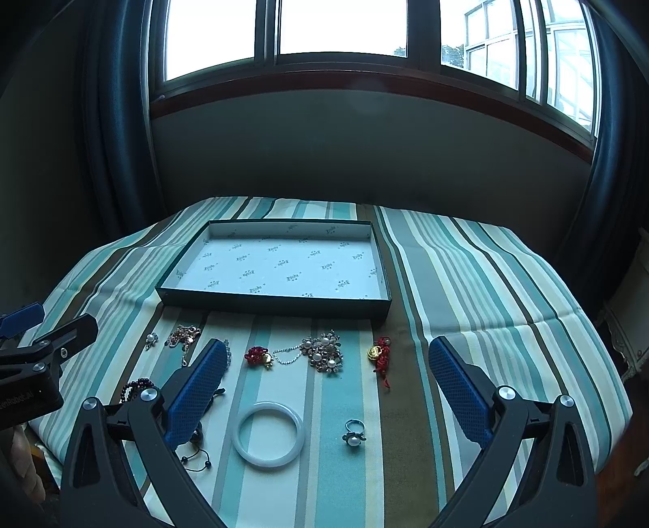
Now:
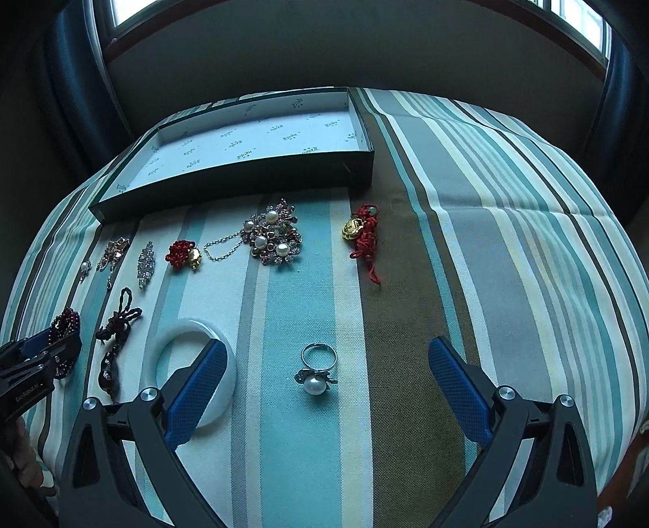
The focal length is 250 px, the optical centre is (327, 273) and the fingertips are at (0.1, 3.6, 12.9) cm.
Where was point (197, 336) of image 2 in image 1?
[273, 412]
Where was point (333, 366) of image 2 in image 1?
[363, 432]
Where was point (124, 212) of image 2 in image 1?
[190, 303]
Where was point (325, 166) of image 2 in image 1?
[359, 308]
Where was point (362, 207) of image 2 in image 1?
[380, 338]
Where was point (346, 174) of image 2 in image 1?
[371, 313]
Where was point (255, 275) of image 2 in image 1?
[313, 378]
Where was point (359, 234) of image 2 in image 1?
[379, 357]
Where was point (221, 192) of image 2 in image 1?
[282, 312]
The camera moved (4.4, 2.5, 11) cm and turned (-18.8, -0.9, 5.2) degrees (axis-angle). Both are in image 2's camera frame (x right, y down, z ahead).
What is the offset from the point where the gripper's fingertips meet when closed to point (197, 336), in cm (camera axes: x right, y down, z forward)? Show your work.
Same point in image 1: (273, 412)
Lens distortion: too large to triangulate
Estimated depth: about 14.1 cm
Right of the camera: about -8.3 cm
Down from the camera: about 4.0 cm
From the fingertips = (right, down, depth) - fingertips = (-8.3, 4.0, 14.1) - (0.1, 3.6, 12.9) = (-8.4, 0.4, 1.2) cm
Is that point where the fingertips would close? no
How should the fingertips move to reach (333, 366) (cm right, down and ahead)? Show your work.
Same point in image 1: (363, 432)
Lens distortion: too large to triangulate
Estimated depth: about 12.4 cm
Right of the camera: about 0.3 cm
Down from the camera: about 4.9 cm
From the fingertips = (right, down, depth) - fingertips = (0.3, 4.9, 12.4) - (0.1, 3.6, 12.9) = (0.2, 1.3, -0.5) cm
Is that point where the fingertips would close? maybe
